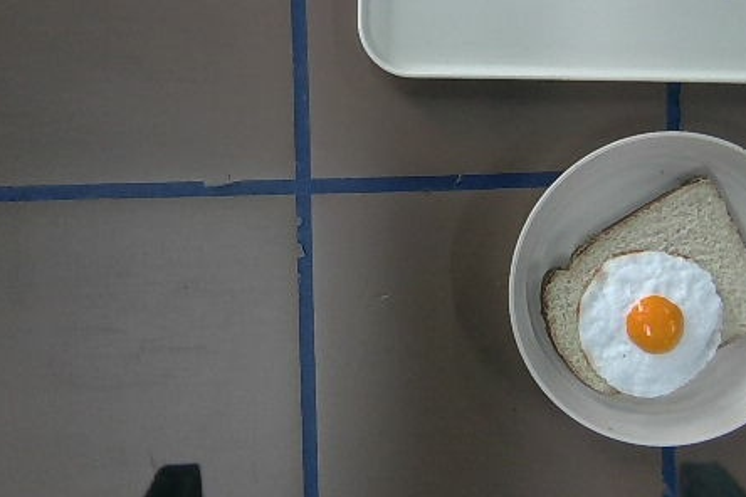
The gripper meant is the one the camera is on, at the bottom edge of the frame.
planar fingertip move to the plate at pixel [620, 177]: right 141 mm, then up 37 mm
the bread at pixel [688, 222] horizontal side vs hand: right
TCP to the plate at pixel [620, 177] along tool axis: 337 mm
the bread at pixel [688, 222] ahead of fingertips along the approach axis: 331 mm
